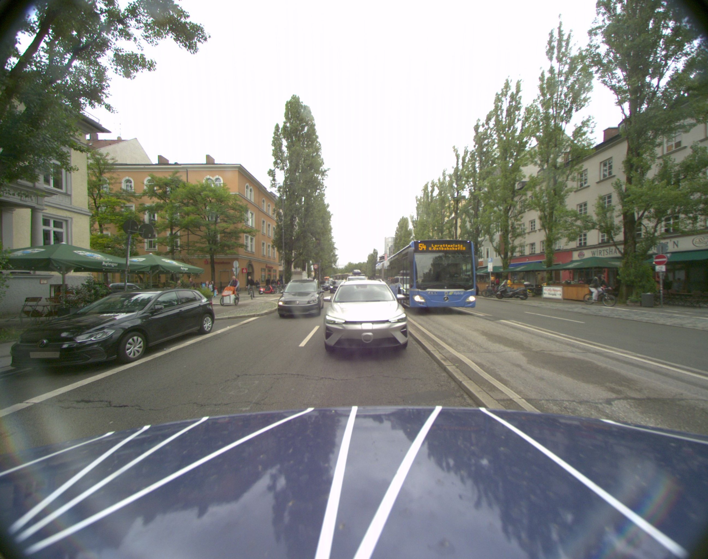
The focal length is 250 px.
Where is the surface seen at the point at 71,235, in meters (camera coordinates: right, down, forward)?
(-15.95, -2.62, 13.95)

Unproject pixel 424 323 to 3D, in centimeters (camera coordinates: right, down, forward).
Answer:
(237, 141, 851)

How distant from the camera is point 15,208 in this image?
11.2 metres

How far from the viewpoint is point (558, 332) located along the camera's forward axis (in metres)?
7.61

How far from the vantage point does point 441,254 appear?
395 inches

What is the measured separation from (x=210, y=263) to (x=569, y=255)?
140 ft

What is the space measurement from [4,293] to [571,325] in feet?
56.7

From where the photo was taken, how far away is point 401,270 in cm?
1168

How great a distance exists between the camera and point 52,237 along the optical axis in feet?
43.4

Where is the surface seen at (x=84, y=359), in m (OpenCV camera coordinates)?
(-4.64, 1.32, 4.26)

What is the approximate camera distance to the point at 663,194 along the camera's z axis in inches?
445

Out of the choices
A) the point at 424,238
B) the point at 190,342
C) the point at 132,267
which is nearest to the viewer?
the point at 190,342

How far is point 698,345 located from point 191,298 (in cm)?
1355

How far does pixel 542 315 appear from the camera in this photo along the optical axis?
11.4 m

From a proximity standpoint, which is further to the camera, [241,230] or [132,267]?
[241,230]

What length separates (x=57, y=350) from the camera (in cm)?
417

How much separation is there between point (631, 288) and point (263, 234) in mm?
42852

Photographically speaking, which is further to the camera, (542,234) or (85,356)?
(542,234)

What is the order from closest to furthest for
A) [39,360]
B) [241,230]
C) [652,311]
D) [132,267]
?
[39,360] < [132,267] < [652,311] < [241,230]

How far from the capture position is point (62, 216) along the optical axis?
13.6 m

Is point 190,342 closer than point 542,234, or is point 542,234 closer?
point 190,342

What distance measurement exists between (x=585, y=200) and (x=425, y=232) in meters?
27.0

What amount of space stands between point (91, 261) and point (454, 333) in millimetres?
12645
